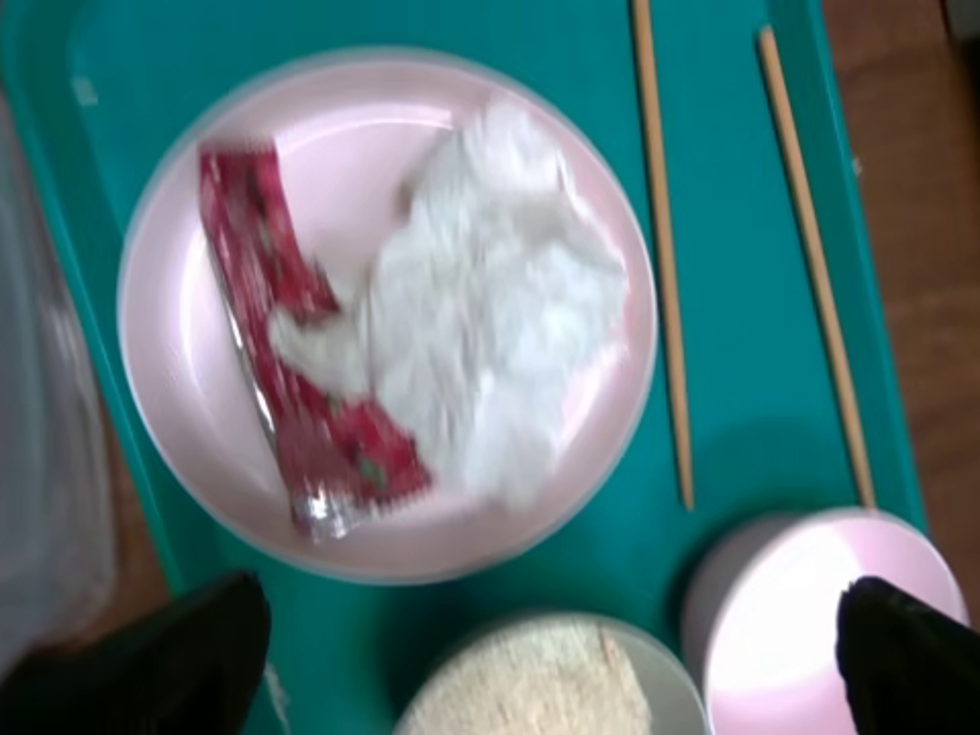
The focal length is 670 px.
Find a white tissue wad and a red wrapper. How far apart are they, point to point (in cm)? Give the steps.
White tissue wad: pixel (466, 335), depth ~ 24.0 cm
Red wrapper: pixel (354, 470), depth ~ 23.2 cm
Offset in the image plane ~ 6.1 cm
Depth offset = 24.0 - 23.2 = 0.8 cm
Distance = sqrt(offset in the image plane**2 + depth offset**2) = sqrt(6.1**2 + 0.8**2) = 6.2 cm
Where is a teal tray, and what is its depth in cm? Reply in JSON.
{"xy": [117, 64], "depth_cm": 22.8}
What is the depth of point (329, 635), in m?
0.255
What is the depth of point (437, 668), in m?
0.259
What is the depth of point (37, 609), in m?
0.214
